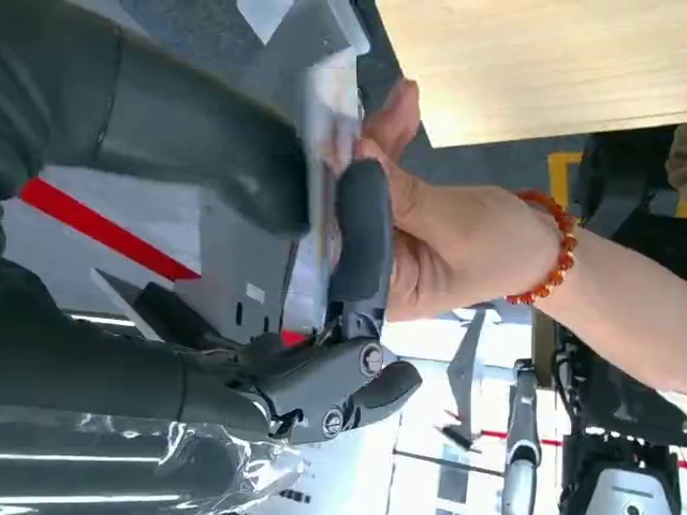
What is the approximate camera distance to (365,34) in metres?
1.339

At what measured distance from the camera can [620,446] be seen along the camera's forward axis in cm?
155.2

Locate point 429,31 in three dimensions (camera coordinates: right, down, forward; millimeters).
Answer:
(81, -214, 443)

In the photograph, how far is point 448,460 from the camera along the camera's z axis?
16.435ft

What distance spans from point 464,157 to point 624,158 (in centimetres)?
108.5

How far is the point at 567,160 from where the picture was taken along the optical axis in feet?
5.768

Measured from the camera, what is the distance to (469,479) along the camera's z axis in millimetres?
4873

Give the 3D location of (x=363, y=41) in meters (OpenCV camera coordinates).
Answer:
(0.056, -0.629, 1.351)

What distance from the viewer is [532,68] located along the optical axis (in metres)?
0.462

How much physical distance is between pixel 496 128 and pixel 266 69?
79.1 cm

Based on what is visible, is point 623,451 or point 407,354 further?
point 407,354

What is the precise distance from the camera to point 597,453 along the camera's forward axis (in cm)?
152.5

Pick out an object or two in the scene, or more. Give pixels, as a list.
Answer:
- thin white card [333, 150]

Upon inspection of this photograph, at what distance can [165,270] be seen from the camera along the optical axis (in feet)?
3.349

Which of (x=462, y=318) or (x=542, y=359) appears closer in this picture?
(x=542, y=359)

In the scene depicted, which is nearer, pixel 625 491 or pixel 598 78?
pixel 598 78

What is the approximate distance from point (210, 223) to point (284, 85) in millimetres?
395

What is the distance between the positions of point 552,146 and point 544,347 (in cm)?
83.9
